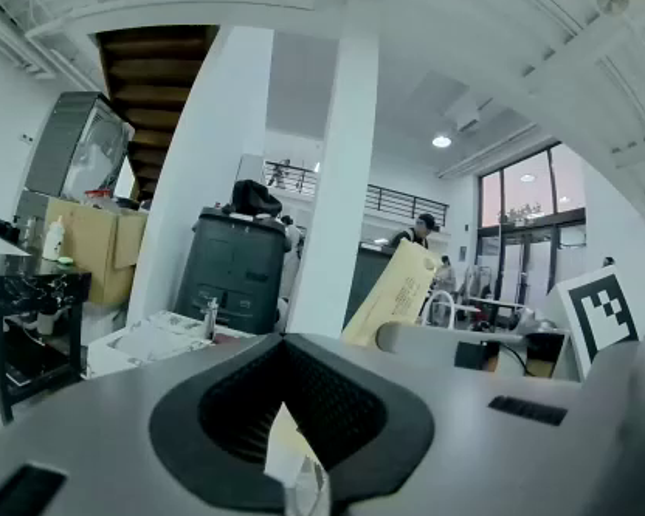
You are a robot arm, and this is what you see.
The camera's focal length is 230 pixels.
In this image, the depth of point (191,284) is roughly 118.3 cm.
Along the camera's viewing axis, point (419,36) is 115.0 cm out.
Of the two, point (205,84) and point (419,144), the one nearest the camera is point (205,84).
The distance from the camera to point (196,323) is 87.0 cm.
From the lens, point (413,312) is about 21.0 cm away.
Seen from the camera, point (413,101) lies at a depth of 495.1 cm.
